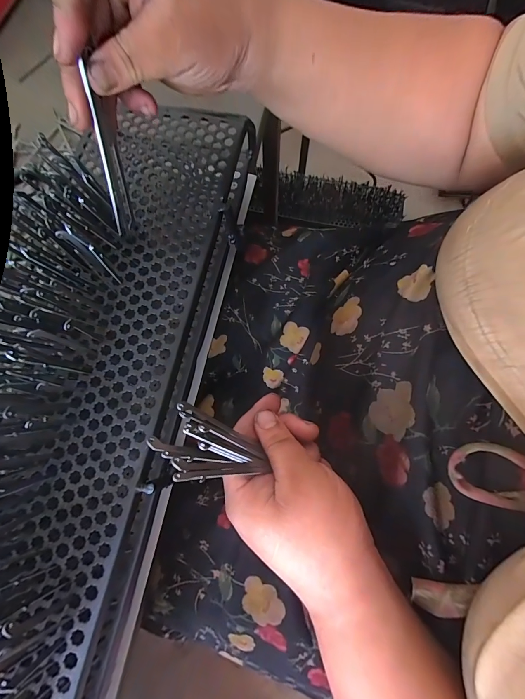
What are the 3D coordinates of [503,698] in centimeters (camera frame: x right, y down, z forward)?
(9.5, 13.8, 12.6)

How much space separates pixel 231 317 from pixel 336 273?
0.130m

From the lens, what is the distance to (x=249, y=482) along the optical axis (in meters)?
0.191

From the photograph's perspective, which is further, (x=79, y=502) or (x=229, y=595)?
(x=229, y=595)

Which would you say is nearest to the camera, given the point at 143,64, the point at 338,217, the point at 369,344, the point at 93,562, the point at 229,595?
the point at 143,64

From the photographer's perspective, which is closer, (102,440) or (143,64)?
(143,64)

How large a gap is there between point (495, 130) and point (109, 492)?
370 mm

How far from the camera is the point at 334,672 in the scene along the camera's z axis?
0.541ft

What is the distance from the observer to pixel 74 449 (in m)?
0.222

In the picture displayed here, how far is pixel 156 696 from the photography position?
0.667 m

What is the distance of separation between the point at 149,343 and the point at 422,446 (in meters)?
0.196

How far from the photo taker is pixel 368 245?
13.22 inches

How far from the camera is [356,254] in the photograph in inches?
13.64

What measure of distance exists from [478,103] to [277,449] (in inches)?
11.34

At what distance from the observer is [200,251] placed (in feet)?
0.826

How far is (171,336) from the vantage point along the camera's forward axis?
237 mm

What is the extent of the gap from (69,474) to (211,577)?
17.1 cm

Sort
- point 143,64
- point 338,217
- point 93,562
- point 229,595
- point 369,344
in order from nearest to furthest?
point 143,64 → point 93,562 → point 369,344 → point 229,595 → point 338,217

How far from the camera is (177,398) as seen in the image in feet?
0.853

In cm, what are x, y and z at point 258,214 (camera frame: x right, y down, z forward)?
(-0.9, -36.4, 86.1)

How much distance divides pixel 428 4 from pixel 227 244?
1.168m

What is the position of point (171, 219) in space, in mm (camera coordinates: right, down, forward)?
(-74, -105, 258)

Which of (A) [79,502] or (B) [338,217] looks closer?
(A) [79,502]
